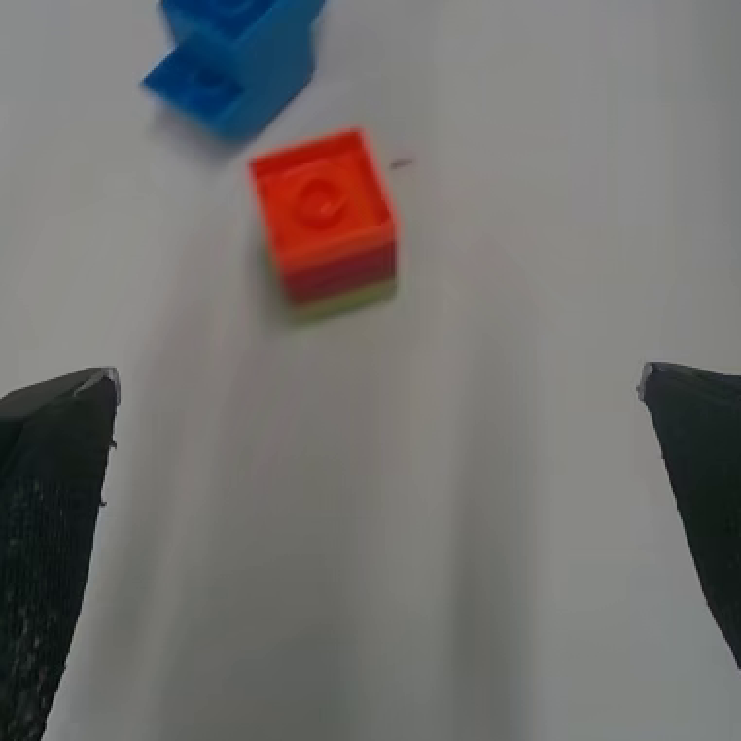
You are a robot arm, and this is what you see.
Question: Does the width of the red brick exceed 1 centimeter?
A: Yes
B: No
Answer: A

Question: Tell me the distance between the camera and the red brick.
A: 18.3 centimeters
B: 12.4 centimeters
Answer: A

